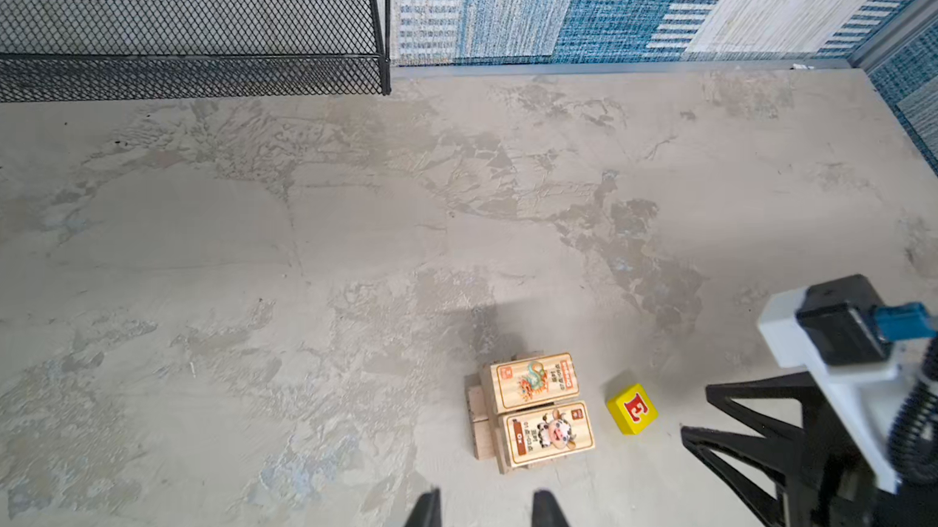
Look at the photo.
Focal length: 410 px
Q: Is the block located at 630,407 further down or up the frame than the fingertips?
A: up
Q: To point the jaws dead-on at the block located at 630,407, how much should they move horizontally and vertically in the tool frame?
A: right: 0.122 metres, down: 0.181 metres
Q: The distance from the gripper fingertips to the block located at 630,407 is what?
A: 0.285 metres
